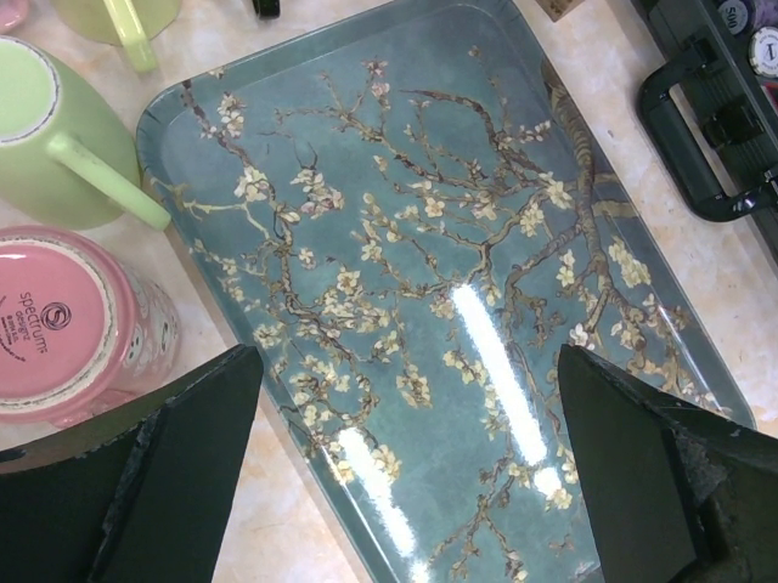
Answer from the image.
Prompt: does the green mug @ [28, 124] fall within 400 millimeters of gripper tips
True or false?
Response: true

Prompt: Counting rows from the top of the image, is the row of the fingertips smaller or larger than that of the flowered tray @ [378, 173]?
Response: larger

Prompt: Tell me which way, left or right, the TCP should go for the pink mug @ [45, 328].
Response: left

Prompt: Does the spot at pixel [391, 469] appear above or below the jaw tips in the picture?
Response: below

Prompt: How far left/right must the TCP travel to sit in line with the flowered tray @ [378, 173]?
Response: 21 millimeters to the left

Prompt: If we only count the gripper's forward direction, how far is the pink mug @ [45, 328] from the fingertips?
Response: 50 millimeters

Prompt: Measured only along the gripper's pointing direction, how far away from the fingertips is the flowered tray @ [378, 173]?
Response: 230 millimeters

